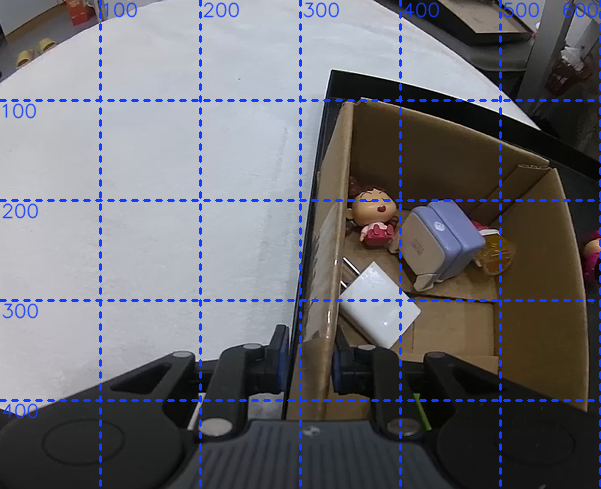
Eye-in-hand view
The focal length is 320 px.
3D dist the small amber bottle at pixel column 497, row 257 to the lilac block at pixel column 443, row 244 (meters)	0.053
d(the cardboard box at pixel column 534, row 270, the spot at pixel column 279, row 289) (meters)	0.174
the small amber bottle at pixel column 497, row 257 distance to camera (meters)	0.190
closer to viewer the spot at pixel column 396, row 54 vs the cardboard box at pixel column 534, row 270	cardboard box at pixel column 534, row 270
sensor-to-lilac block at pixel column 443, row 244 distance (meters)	0.176
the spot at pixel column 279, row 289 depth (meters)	0.209
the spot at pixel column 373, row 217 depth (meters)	0.204
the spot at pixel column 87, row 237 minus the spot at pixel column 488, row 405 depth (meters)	0.153
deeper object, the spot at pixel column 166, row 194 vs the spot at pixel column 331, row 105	spot at pixel column 331, row 105
